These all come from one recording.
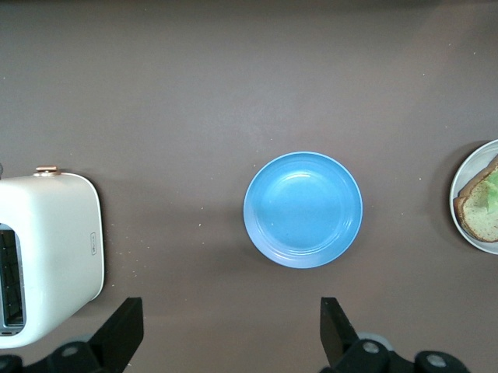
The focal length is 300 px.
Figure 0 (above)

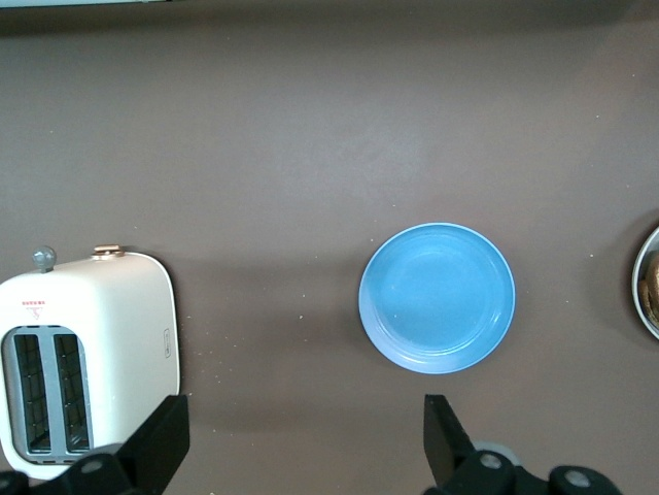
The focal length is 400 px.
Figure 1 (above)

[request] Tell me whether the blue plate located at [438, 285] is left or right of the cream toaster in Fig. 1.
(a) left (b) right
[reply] b
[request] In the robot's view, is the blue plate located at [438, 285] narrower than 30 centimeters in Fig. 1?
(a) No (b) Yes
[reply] b
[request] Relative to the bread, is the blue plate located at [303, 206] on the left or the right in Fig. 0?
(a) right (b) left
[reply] b
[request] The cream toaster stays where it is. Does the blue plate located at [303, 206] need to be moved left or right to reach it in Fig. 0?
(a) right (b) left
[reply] b
